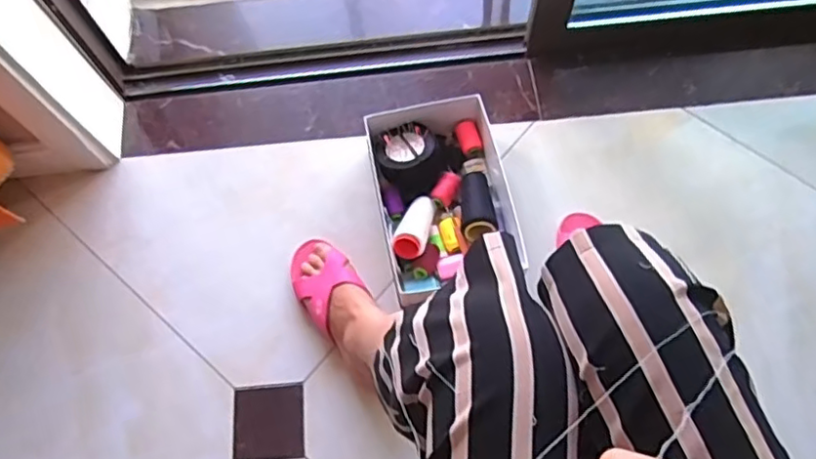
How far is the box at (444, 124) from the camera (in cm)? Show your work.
Endpoints: (379, 111), (424, 299)
True span ≈ 29.0 cm
Span in the image = √((424 − 379)² + (299 − 111)²) = 193 px
Focal length ≈ 620 px
Depth = focal length × true span / span in the image = 620 × 29.0 / 193 = 93.2 cm
